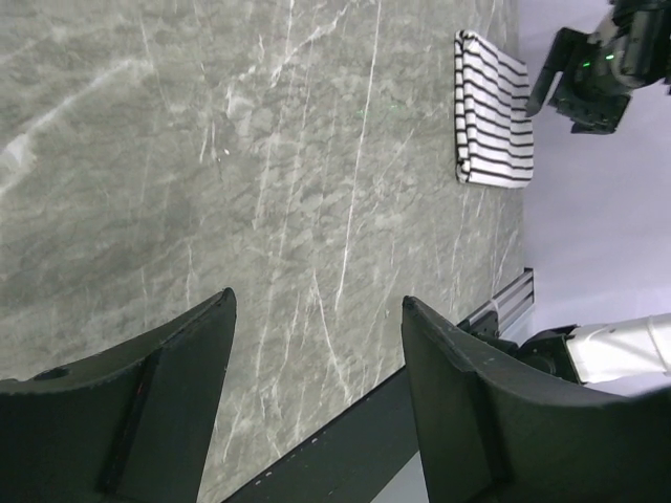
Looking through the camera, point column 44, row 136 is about 21 centimeters away.
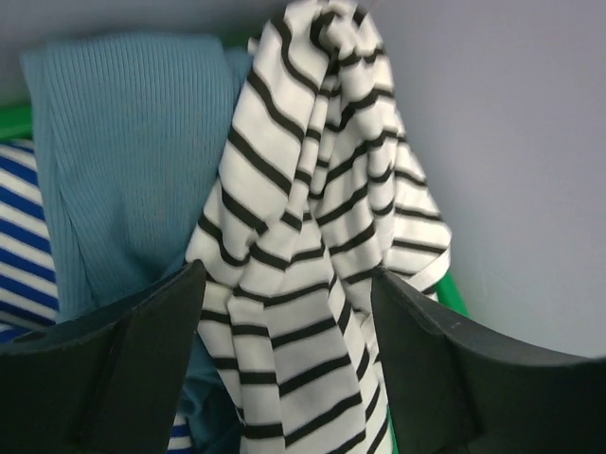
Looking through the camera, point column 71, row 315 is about 12 centimeters away.
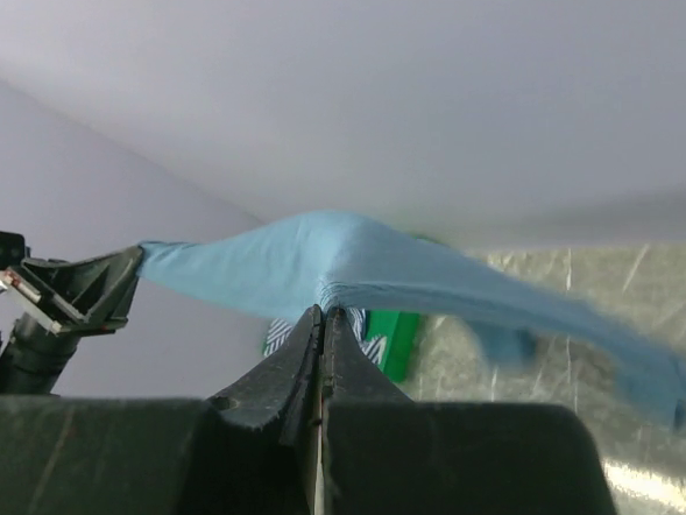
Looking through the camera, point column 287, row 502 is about 6 centimeters away.
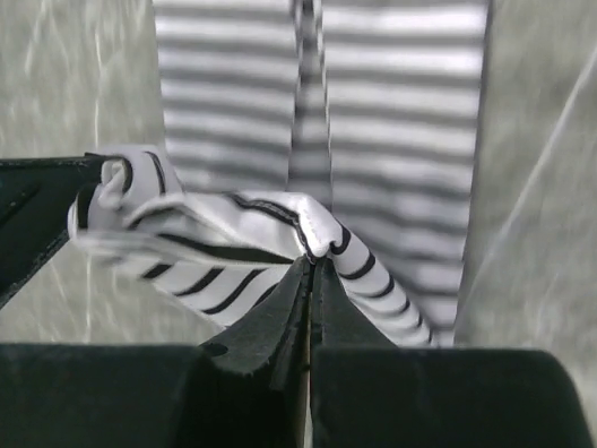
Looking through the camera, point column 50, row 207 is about 20 centimeters away.
